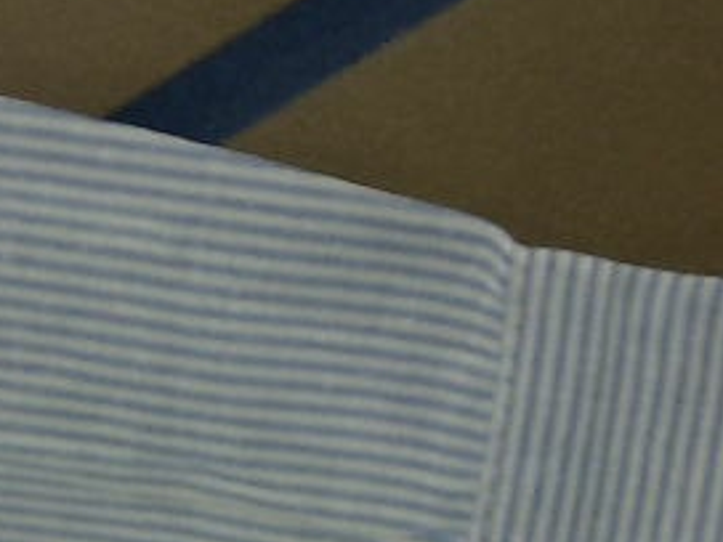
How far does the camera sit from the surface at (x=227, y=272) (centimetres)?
15.2 cm

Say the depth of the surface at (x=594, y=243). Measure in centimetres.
14.8 cm

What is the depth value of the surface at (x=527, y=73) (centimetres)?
14.8 cm

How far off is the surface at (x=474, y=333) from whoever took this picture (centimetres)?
14.8 cm

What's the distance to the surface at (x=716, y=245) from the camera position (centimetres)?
14.6 cm

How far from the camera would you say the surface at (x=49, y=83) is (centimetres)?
15.5 cm

